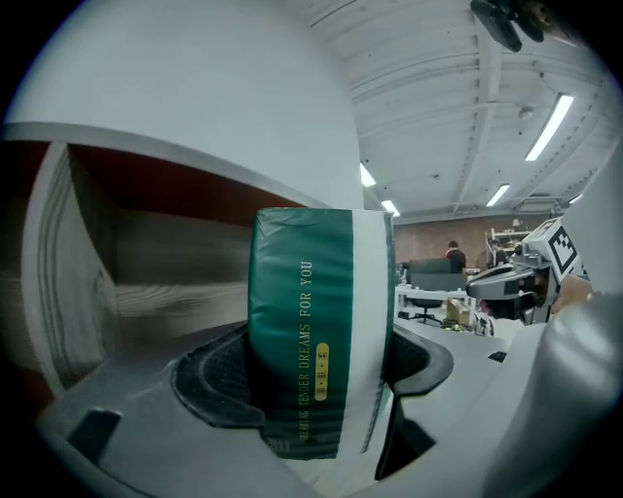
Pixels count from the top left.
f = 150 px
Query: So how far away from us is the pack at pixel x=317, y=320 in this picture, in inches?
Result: About 2.7 inches from the camera.
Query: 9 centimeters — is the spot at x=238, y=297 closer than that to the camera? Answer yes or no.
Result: no
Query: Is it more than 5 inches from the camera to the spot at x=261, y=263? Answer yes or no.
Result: no
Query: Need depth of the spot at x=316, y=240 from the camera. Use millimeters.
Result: The camera is 74 millimeters from the spot at x=316, y=240.
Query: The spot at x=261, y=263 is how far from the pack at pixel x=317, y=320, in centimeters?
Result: Best guess: 4.1 centimeters.
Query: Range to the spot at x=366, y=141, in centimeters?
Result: The depth is 185.3 centimeters.
